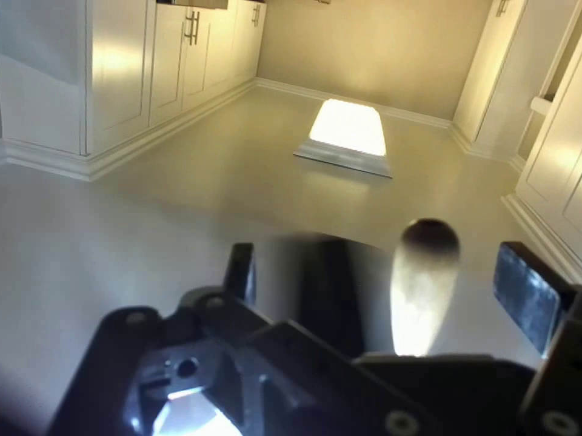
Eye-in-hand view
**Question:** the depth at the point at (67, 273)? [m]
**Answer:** 1.080

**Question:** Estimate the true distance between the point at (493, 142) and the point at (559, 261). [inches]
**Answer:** 71.2

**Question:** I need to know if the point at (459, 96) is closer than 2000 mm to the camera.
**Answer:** nope

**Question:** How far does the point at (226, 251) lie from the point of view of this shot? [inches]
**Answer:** 52.4

